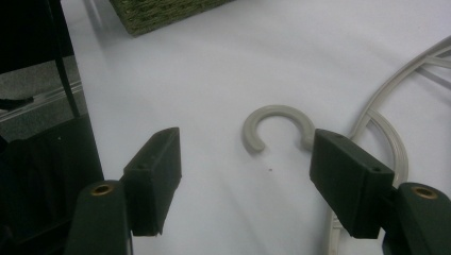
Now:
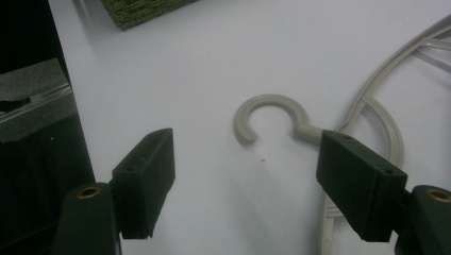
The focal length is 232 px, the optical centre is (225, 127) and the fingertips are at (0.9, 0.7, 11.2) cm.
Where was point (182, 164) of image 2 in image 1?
[190, 169]
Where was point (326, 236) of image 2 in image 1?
[332, 247]
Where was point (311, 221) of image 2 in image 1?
[317, 231]
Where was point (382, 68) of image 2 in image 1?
[387, 84]
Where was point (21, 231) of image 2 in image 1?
[27, 230]
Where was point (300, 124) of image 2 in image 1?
[307, 136]
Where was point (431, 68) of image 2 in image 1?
[434, 85]
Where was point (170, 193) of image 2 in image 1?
[177, 193]
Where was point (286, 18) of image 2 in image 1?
[295, 31]
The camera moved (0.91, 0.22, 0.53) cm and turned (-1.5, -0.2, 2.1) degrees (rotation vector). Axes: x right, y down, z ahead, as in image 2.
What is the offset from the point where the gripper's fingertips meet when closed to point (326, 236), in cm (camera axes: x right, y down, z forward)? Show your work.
Match in image 1: (332, 247)
Lens distortion: small
With the camera's turn undone = (332, 247) rotated by (1.5, 0.2, -2.1) degrees = (336, 236)
Shift in x = 336 - 326 = 10 px
Pixels from centre = 336 - 225 = 111 px
Depth = (focal length * move right - pixels from centre * move ahead) / shift = (232 * 0.91 - 111 * 0.53) / 10 = (211.12 - 58.83) / 10 = 152.29 / 10 = 15.2 cm
Right of the camera = (x - centre x) * depth / focal length = (326 - 225) * 15.2 / 232 = 6.6 cm
Down from the camera = (y - centre y) * depth / focal length = (236 - 127) * 15.2 / 232 = 7.1 cm
From the fingertips = (right, down, depth) - fingertips = (6.6, 7.1, 15.2) - (0.9, 0.7, 11.2) = (5.7, 6.4, 4.0) cm
Would closing now pinch that exact spot? no
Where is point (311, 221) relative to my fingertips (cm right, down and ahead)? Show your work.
Match in image 1: (317, 231)
Lens distortion: small
With the camera's turn undone = (317, 231) rotated by (1.5, 0.2, -2.1) degrees = (321, 221)
Shift in x = 321 - 311 = 10 px
Pixels from centre = 321 - 225 = 96 px
Depth = (focal length * move right - pixels from centre * move ahead) / shift = (232 * 0.91 - 96 * 0.53) / 10 = (211.12 - 50.88) / 10 = 160.24 / 10 = 16.0 cm
Right of the camera = (x - centre x) * depth / focal length = (311 - 225) * 16.0 / 232 = 5.9 cm
Down from the camera = (y - centre y) * depth / focal length = (221 - 127) * 16.0 / 232 = 6.5 cm
From the fingertips = (right, down, depth) - fingertips = (5.9, 6.5, 16.0) - (0.9, 0.7, 11.2) = (5.0, 5.8, 4.8) cm
Would closing now pinch that exact spot? no
